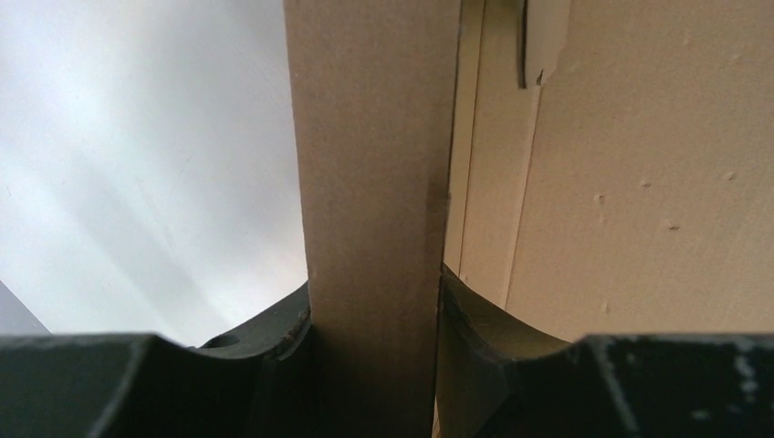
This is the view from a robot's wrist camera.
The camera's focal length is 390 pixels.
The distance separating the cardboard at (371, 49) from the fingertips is 9.7 cm.
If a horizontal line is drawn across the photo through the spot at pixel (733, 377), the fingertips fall above it.
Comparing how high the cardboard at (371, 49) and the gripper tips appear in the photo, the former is higher.
